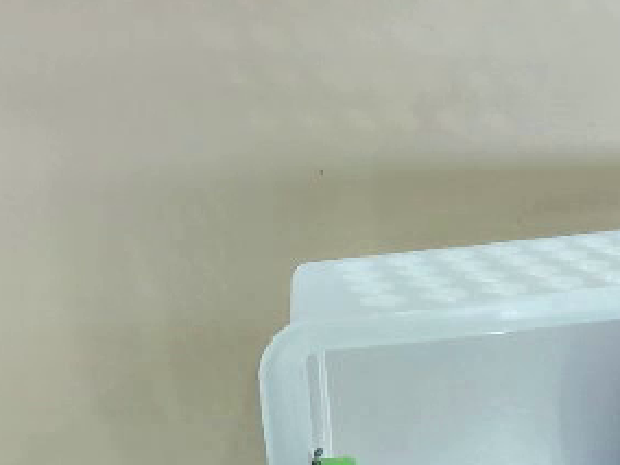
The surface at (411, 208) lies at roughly 8.4 inches from the camera.
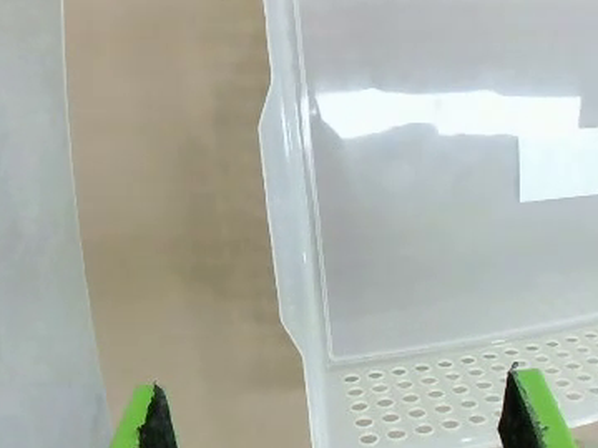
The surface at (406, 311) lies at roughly 11.6 inches from the camera.
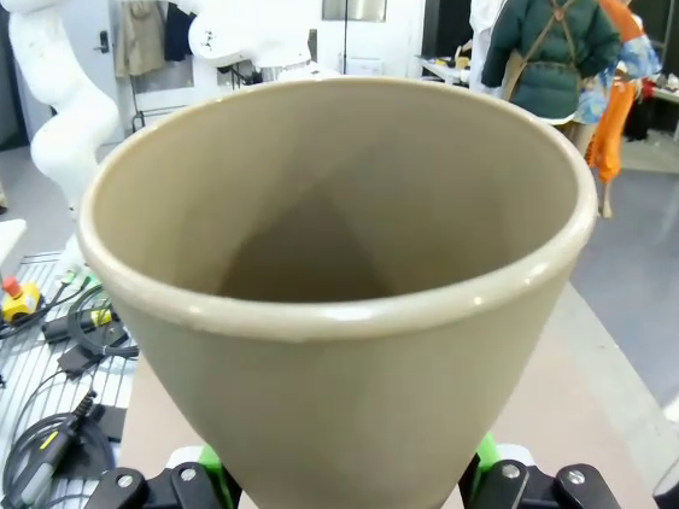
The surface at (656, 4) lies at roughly 132.3 inches from the camera.
